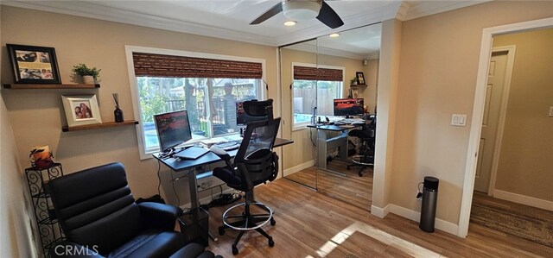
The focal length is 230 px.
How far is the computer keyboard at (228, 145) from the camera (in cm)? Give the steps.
Endpoints: (212, 146), (240, 141)
True size ≈ 35.7 cm
Size in the image = √((240 − 212)² + (146 − 141)²) = 28 px
Distance from the camera = focal length × true size ÷ size in the image = 230 × 35.7 ÷ 28 = 293.2 cm
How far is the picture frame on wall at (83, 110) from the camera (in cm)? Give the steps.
Endpoints: (64, 110), (99, 110)
True size ≈ 33.4 cm
Size in the image = 99 − 64 = 35 px
Distance from the camera = focal length × true size ÷ size in the image = 230 × 33.4 ÷ 35 = 219.5 cm
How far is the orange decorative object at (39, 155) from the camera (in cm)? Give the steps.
Endpoints: (29, 157), (53, 157)
True size ≈ 20.0 cm
Size in the image = 53 − 29 = 24 px
Distance from the camera = focal length × true size ÷ size in the image = 230 × 20.0 ÷ 24 = 191.7 cm
